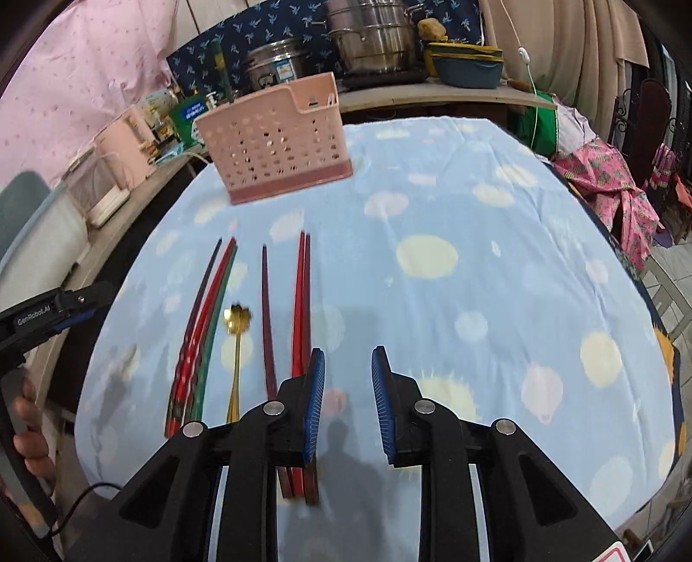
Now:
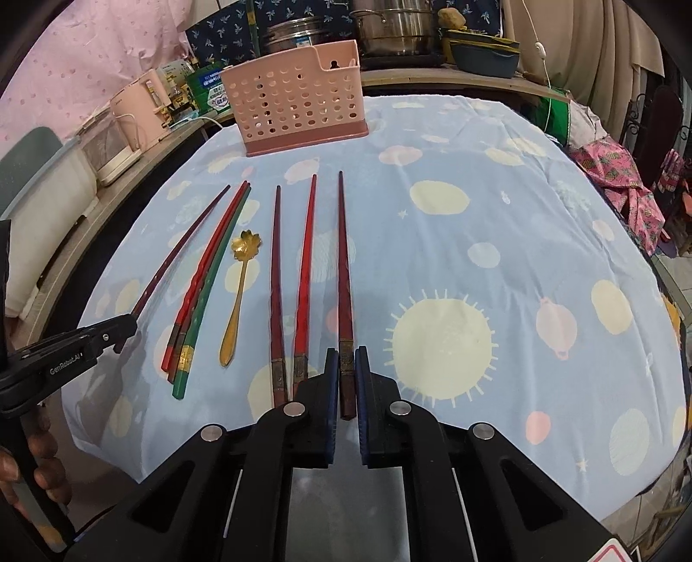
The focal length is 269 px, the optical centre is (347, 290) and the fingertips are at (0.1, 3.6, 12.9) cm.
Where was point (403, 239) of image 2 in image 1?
[390, 313]
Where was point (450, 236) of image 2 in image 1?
[437, 306]
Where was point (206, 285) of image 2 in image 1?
[204, 361]
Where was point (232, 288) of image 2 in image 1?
[228, 365]
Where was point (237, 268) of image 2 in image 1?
[231, 343]
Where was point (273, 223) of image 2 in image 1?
[262, 293]
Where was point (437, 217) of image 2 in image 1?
[425, 282]
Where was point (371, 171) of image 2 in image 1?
[357, 227]
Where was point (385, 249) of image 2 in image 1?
[373, 326]
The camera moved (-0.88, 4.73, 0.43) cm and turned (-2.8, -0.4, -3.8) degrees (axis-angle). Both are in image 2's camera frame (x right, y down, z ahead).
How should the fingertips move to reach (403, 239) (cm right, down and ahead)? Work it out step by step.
Same point in image 1: (390, 313)
Lens distortion: small
With the camera's turn undone = (390, 313) rotated by (2.8, 0.4, 3.8) degrees = (391, 303)
Shift in y = 303 - 239 = 64 px
Pixels from centre = 303 - 290 = 13 px
Depth = (focal length * move down - pixels from centre * move ahead) / shift = (269 * 4.73 - 13 * 0.43) / 64 = (1272.37 - 5.59) / 64 = 1266.78 / 64 = 19.8 cm
Right of the camera ~ 4.2 cm
Down from the camera ~ -3.9 cm
Offset = (right, down, depth) - fingertips = (4.2, -3.9, 19.8) - (0.1, 3.6, 12.9) = (4.1, -7.5, 6.9) cm
Between the fingers? no
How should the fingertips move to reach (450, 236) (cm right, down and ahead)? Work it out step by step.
Same point in image 1: (437, 306)
Lens distortion: too large to triangulate
Depth by eye ~ 18.9 cm
Right of the camera ~ 7.7 cm
Down from the camera ~ -4.1 cm
Offset = (right, down, depth) - fingertips = (7.7, -4.1, 18.9) - (0.1, 3.6, 12.9) = (7.6, -7.7, 6.0) cm
Between the fingers? no
